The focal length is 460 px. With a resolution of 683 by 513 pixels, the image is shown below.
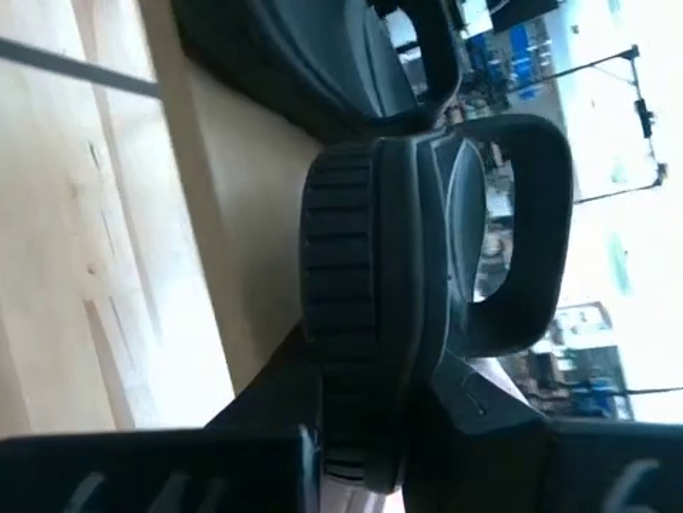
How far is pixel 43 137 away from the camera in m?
0.247

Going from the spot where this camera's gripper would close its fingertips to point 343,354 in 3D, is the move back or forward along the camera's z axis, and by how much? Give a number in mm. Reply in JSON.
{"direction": "back", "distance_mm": 29}

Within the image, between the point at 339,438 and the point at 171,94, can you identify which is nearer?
the point at 339,438

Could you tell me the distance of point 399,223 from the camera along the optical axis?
0.267ft

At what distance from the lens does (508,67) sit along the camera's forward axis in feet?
11.898

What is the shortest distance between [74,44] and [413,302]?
1.002 feet

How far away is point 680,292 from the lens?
345.3 cm

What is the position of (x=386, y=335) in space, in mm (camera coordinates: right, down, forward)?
(8, 14, 80)

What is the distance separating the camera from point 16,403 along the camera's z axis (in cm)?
20.5

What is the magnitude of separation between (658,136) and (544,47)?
3.341 feet

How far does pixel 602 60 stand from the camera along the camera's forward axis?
3403 mm

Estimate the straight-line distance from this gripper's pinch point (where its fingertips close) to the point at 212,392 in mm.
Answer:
253

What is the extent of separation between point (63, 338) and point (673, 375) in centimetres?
425.0

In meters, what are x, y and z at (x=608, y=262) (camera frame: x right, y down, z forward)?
(2.007, 0.049, 3.575)

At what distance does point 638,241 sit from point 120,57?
3941 millimetres

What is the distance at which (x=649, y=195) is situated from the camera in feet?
11.240

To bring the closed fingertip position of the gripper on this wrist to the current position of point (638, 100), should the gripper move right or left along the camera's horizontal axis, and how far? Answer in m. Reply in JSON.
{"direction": "right", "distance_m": 2.093}

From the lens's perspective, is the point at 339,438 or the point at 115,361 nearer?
the point at 339,438

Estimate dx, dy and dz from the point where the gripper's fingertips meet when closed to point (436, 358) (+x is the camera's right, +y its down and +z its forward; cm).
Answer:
(1.2, -0.1, -2.8)

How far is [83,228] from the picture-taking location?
0.259 m

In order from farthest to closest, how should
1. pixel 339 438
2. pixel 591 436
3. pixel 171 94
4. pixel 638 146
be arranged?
pixel 638 146, pixel 171 94, pixel 339 438, pixel 591 436

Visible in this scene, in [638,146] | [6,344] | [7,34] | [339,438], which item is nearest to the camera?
[339,438]

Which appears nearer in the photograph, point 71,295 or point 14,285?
point 14,285

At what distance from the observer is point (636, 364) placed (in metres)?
3.576

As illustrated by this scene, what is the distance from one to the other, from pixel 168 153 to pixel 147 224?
2.61 inches

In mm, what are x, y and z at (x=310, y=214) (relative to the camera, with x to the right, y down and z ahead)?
(-6, -8, 84)
